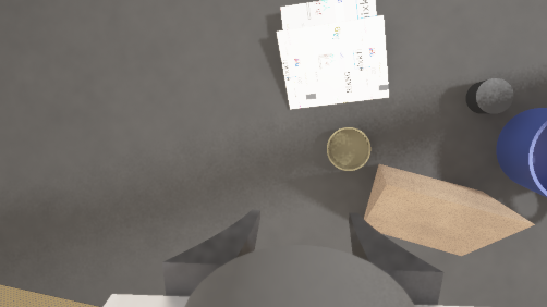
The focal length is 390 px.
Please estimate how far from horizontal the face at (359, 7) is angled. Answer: roughly 0 degrees
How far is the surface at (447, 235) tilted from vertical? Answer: roughly 31 degrees
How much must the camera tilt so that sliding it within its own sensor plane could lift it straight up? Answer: roughly 76 degrees
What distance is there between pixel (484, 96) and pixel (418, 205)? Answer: roughly 15 centimeters
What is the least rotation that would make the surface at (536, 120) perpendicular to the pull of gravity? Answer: roughly 89 degrees
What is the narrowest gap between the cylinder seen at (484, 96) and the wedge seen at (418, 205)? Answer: roughly 9 centimeters
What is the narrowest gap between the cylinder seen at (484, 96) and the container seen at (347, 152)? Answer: roughly 12 centimeters
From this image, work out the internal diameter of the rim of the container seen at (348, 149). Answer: roughly 5 centimeters
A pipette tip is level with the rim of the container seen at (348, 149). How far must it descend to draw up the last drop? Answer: roughly 2 centimeters
